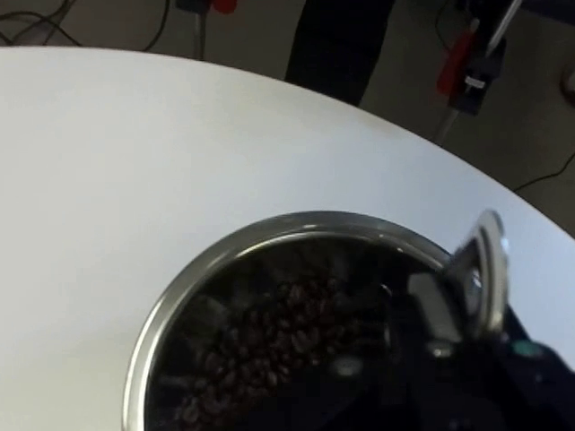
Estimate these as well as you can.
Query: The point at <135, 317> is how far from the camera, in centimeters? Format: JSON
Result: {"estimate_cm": 38.9}
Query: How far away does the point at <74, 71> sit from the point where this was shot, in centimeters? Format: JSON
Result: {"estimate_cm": 45.6}
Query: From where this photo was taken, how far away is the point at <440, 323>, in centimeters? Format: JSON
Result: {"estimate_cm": 14.2}
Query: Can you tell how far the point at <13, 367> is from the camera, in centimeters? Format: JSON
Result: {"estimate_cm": 36.9}
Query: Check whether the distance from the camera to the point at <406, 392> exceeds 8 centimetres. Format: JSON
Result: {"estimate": true}
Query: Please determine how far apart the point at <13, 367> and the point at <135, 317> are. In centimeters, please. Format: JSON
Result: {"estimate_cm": 7.0}
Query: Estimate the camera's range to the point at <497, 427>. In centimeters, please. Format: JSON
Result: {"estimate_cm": 9.5}
